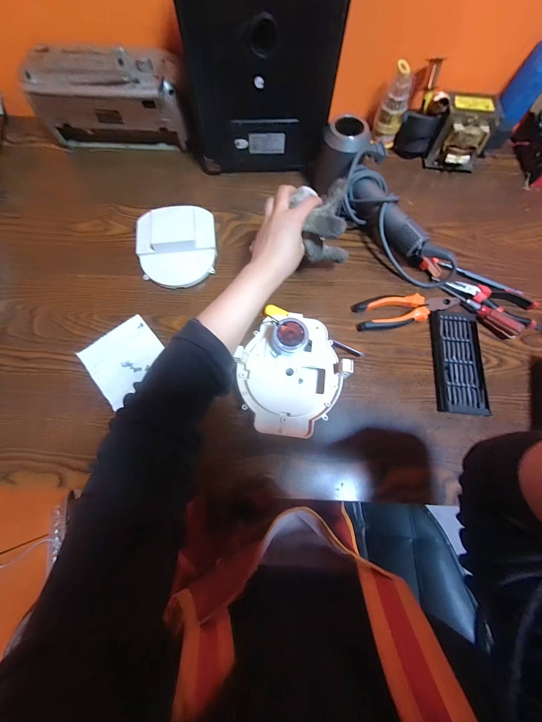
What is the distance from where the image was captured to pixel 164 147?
1.649 ft

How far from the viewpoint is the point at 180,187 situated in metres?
0.494

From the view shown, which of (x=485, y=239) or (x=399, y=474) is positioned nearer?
(x=399, y=474)

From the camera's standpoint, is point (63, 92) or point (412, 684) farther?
point (63, 92)

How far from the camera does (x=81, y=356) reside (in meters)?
0.384

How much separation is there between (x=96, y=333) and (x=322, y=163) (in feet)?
1.583

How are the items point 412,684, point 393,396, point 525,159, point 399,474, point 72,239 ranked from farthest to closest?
point 525,159 > point 72,239 > point 393,396 > point 399,474 > point 412,684

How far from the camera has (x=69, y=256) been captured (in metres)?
0.428

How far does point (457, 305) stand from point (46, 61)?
751 mm

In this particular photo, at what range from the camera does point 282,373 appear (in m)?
0.351

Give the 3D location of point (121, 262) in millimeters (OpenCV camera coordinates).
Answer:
(-248, -163, 433)

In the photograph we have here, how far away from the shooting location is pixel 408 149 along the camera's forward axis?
1.695 feet

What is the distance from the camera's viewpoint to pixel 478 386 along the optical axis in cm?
37.1

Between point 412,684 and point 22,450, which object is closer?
point 412,684

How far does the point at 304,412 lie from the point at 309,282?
218 millimetres

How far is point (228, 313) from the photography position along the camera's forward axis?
0.276 meters

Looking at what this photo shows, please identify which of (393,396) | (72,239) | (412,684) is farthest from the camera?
(72,239)

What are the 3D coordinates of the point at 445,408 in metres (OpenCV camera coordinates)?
(0.246, 0.067, 0.369)

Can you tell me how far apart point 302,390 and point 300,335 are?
0.073 m

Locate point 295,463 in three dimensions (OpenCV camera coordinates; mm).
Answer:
(33, 139, 354)

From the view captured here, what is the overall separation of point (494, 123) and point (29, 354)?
2.793ft

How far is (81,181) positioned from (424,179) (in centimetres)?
66.3

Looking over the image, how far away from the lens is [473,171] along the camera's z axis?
1.692ft
